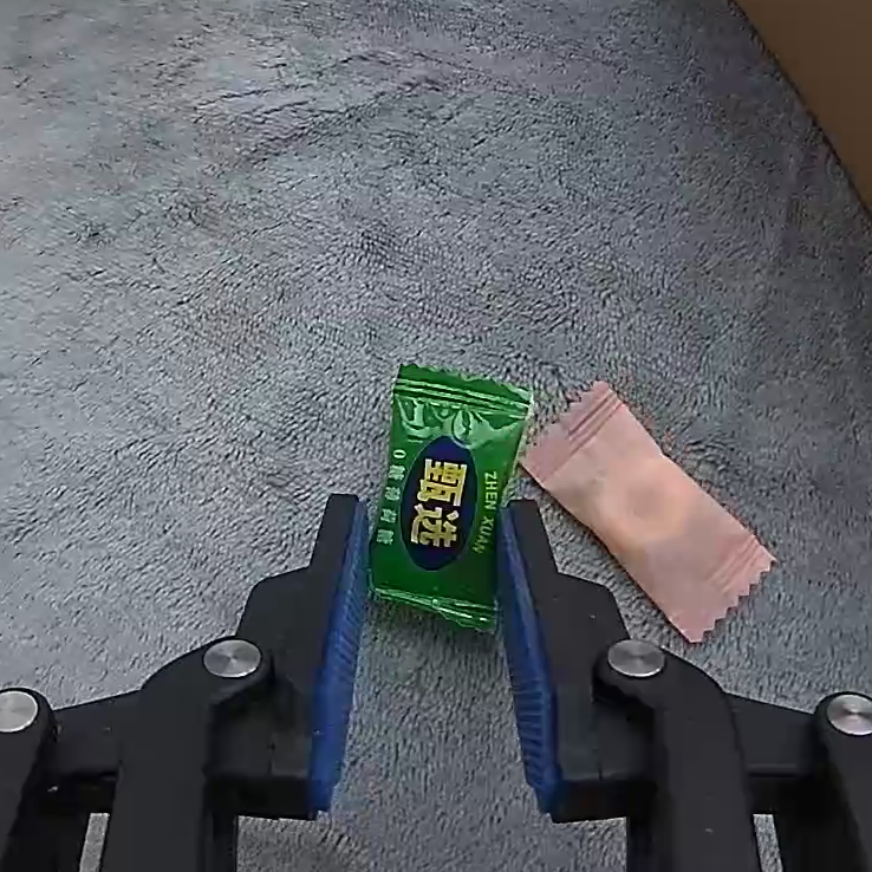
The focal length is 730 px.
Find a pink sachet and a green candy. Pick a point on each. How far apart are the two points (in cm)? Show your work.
Pink sachet: at (664, 529), depth: about 12.2 cm
Green candy: at (454, 428), depth: about 12.4 cm
Difference in the image plane: about 4.2 cm
Depth difference = 12.4 - 12.2 = 0.2 cm
Distance = sqrt(difference in the image plane^2 + depth difference^2) = sqrt(4.2^2 + 0.2^2) = 4.2 cm
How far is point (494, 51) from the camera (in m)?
0.185
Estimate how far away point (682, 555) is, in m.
0.120
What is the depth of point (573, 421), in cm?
13.8
